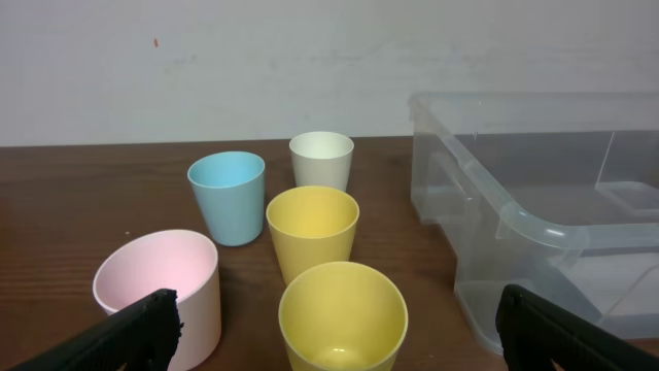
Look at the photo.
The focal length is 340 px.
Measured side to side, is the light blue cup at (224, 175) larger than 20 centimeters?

No.

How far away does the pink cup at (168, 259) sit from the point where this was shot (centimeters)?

The camera is 25.8 centimeters from the pink cup at (168, 259).

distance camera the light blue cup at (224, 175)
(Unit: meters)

0.363 meters.

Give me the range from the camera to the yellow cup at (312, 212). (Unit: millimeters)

Roughly 318 millimeters.

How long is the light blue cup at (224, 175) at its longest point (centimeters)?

Estimated 9.9 centimeters.

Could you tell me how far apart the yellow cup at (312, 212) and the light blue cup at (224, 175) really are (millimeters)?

Roughly 114 millimeters.

